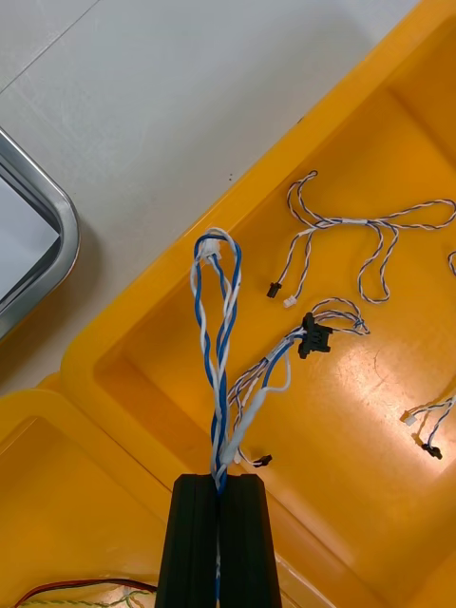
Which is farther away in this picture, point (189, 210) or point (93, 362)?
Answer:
point (189, 210)
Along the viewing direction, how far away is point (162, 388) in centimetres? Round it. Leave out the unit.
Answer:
26
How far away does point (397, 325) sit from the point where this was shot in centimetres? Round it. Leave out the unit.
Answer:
27
